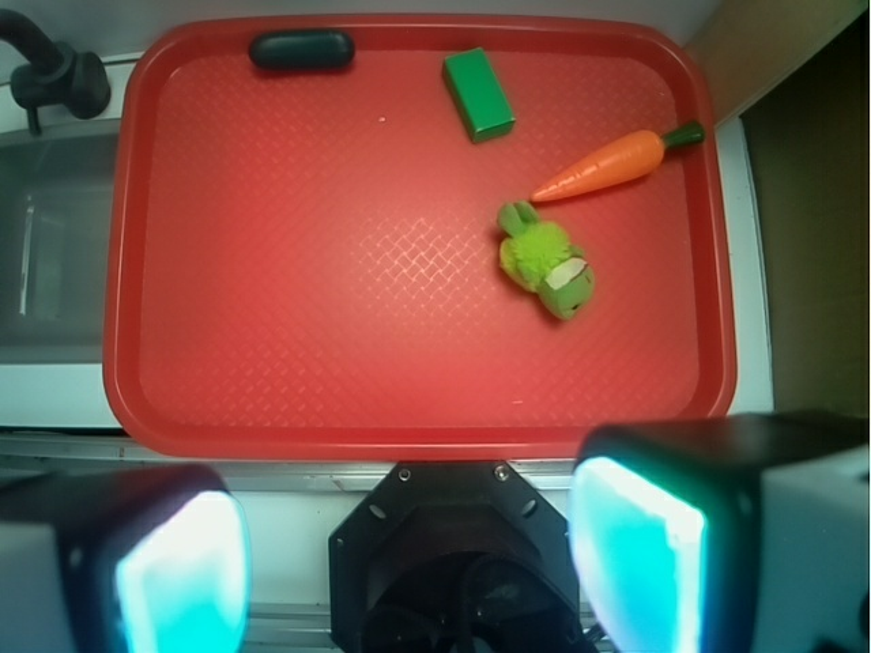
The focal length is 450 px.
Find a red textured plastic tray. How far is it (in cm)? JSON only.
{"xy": [138, 271], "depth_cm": 29.7}
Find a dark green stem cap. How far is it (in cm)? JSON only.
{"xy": [683, 136], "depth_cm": 29.7}
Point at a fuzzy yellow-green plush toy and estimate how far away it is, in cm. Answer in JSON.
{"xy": [545, 263], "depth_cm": 27.5}
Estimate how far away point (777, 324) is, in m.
0.303
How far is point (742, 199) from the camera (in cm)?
31.7
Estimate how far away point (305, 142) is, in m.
0.310
